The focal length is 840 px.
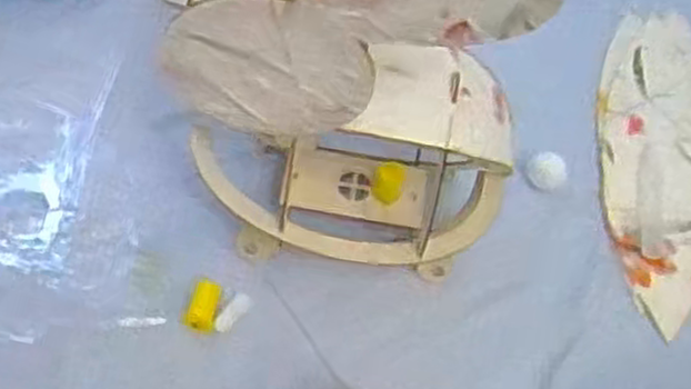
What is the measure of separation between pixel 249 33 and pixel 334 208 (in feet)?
0.72

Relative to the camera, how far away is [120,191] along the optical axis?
60.9 centimetres

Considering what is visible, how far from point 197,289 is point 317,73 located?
0.21m

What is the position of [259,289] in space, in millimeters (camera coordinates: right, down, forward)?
(-60, 65, 574)

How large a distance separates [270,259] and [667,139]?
1.068ft

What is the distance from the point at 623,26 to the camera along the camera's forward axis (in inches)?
29.14

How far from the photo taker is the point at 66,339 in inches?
21.55

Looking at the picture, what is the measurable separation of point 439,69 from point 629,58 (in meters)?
0.28

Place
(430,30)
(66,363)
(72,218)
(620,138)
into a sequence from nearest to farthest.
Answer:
(430,30) < (66,363) < (72,218) < (620,138)

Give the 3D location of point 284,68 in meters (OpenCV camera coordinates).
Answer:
(-0.032, -0.064, 0.425)

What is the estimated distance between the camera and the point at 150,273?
57.8 cm

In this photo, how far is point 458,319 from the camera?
58.7 centimetres

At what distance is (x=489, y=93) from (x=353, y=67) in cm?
12.9

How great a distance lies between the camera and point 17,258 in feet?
1.89

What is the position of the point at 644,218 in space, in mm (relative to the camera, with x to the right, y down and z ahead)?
(217, 17, 644)

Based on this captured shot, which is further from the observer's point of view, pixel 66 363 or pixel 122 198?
pixel 122 198

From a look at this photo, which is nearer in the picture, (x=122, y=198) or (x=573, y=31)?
(x=122, y=198)

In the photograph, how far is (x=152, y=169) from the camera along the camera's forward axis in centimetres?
61.9

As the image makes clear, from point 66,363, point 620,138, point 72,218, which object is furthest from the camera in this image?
point 620,138

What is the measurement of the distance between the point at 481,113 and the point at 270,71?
0.470 ft

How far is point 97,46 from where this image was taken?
0.68m

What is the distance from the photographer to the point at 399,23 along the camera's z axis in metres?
0.39

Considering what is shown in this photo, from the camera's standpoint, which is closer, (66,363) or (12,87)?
(66,363)
